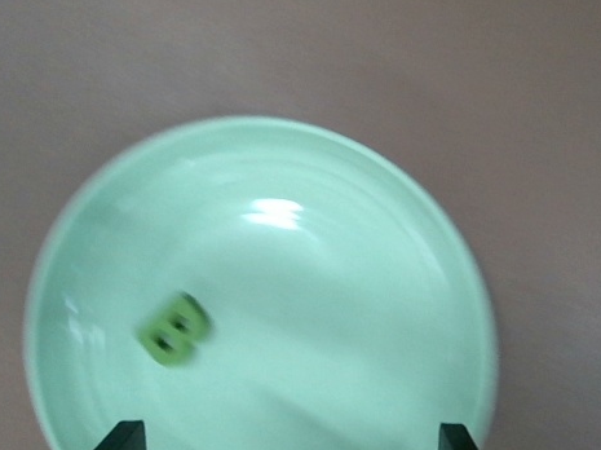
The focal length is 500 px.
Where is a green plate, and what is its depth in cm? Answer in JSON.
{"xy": [343, 339], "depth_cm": 22.8}
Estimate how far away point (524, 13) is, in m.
0.213
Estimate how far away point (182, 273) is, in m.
0.232
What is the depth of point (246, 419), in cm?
23.5
